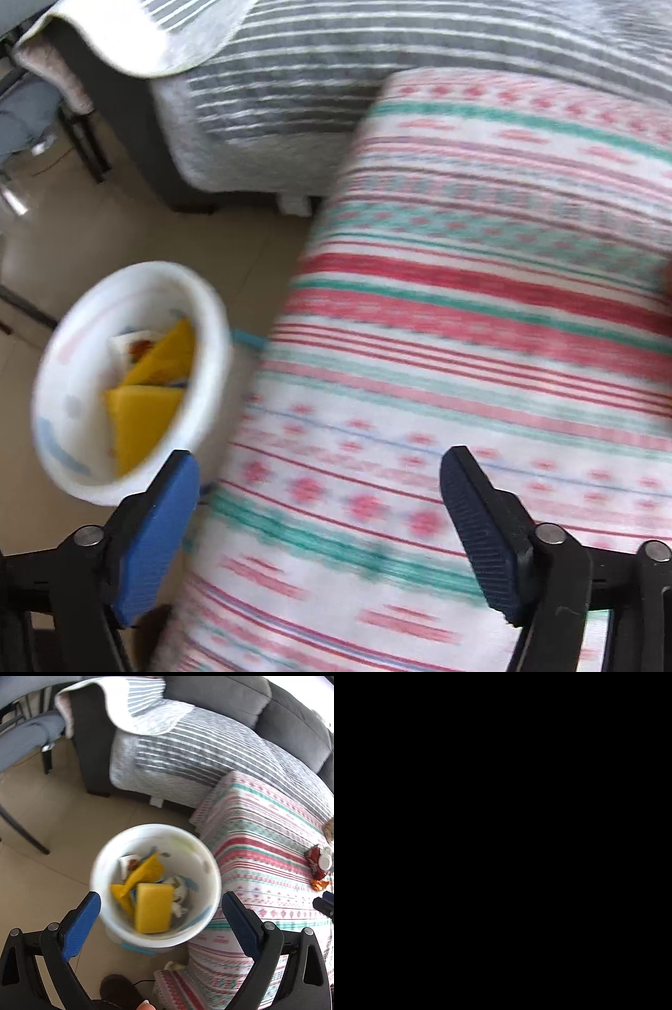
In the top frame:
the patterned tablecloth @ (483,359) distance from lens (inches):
7.6
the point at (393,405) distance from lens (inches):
7.5
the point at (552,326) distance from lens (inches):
7.5
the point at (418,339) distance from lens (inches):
8.0
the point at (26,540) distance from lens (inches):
21.0
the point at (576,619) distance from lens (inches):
1.6
